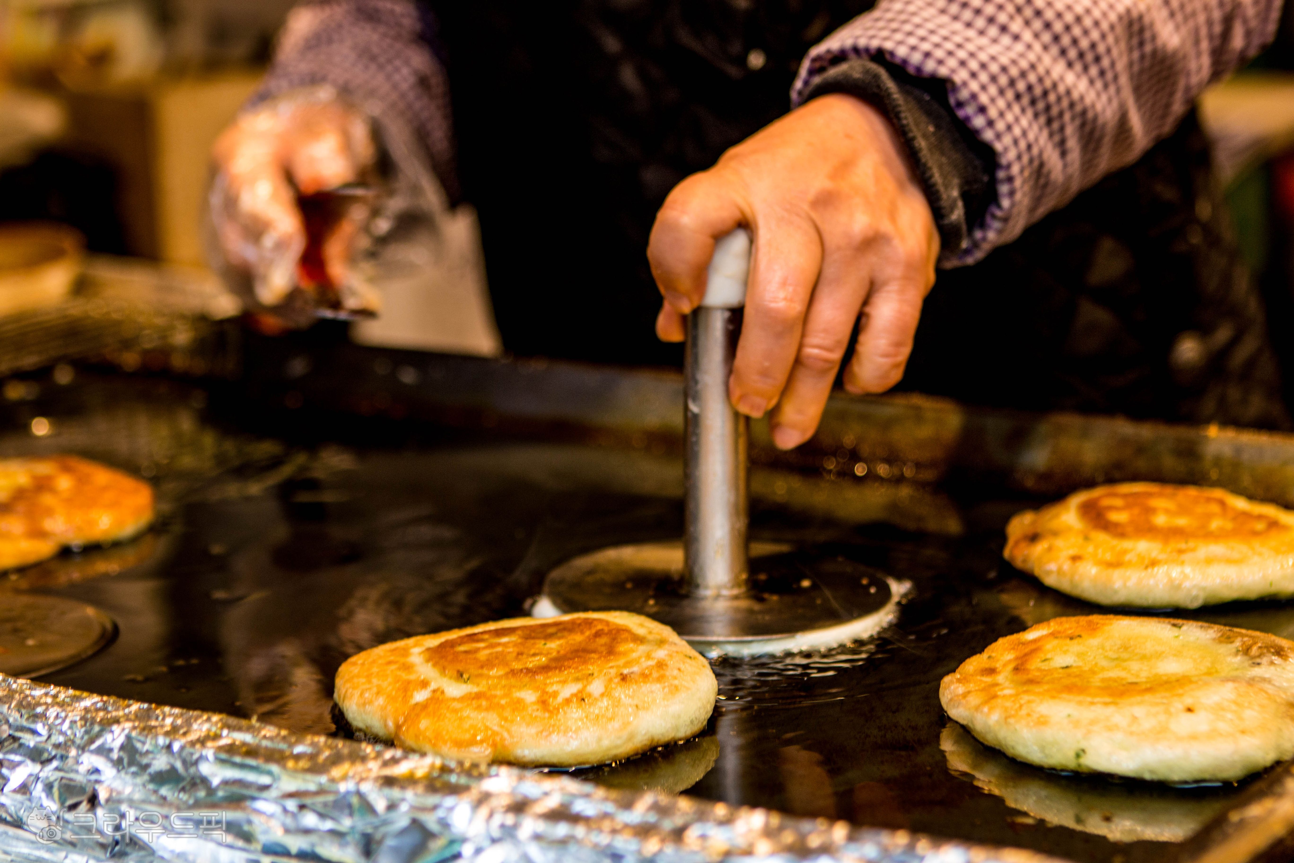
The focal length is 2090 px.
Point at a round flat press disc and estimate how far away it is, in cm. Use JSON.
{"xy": [740, 620], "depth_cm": 66.0}
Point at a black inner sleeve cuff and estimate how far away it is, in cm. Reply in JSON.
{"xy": [927, 141], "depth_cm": 65.5}
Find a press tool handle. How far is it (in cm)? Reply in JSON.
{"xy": [717, 430], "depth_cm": 66.7}
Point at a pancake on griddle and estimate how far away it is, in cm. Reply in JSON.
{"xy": [532, 690], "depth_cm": 59.8}
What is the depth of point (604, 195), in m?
0.890
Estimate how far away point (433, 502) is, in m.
0.803
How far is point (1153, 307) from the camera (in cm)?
84.7
